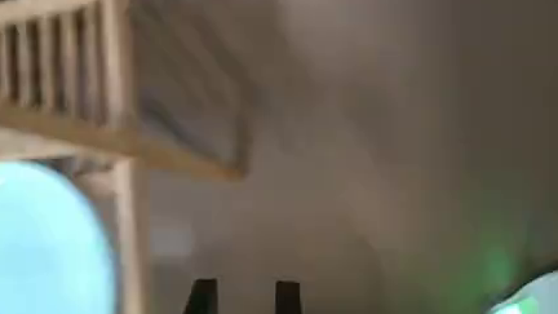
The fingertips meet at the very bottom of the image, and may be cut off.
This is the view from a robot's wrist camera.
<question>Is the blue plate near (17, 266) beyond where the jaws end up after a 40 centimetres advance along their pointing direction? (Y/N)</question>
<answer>N</answer>
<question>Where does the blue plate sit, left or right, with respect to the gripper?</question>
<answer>left</answer>
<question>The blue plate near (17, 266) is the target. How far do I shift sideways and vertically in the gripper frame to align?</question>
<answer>19.3 centimetres to the left, 7.8 centimetres down</answer>
